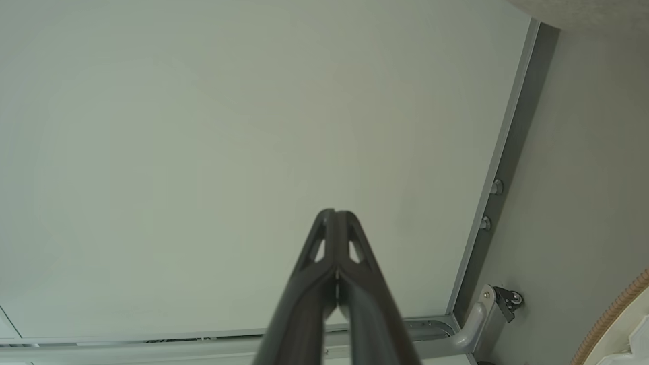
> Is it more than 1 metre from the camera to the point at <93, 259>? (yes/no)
no
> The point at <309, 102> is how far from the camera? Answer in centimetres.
61.9 centimetres
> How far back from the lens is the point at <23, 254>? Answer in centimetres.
70.1 centimetres
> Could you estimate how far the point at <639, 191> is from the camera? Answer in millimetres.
464 millimetres
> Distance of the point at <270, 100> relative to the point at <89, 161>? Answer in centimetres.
36.8 centimetres
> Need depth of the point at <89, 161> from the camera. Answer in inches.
24.5 inches
